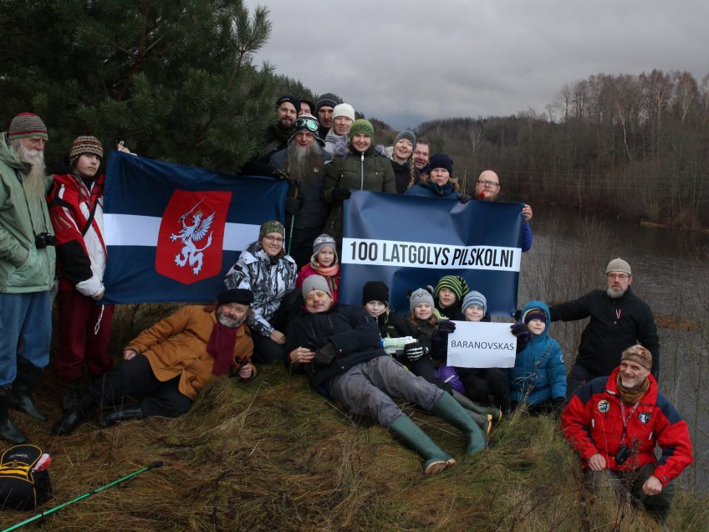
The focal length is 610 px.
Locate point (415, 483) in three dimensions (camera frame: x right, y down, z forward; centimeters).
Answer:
(41, 148, 415)

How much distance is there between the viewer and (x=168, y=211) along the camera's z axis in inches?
230

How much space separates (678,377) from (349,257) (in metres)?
14.5

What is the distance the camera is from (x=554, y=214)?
146 feet

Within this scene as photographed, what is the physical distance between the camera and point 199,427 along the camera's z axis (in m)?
4.68

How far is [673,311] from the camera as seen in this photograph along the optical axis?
2175 centimetres

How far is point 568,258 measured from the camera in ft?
80.6

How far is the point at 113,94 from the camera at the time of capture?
564 centimetres

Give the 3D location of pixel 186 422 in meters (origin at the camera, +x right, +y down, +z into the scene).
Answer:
(-1.34, 1.25, 4.85)

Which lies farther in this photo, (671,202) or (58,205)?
(671,202)

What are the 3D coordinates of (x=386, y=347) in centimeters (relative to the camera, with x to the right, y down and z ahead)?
(29, 73, 548)

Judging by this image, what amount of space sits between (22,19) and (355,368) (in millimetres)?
4161

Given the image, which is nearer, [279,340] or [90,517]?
[90,517]

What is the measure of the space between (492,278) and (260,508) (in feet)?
13.4

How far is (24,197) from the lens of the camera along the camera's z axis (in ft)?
13.9

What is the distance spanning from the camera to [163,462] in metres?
4.12

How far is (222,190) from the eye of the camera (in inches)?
239

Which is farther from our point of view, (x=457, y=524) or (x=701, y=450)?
(x=701, y=450)

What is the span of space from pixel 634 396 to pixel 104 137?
487 centimetres

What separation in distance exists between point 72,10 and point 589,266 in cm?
2118

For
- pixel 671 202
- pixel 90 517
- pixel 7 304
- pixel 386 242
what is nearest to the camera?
pixel 90 517

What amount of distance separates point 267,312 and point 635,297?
3771mm

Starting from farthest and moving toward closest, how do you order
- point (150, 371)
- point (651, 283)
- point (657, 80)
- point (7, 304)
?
point (657, 80), point (651, 283), point (150, 371), point (7, 304)
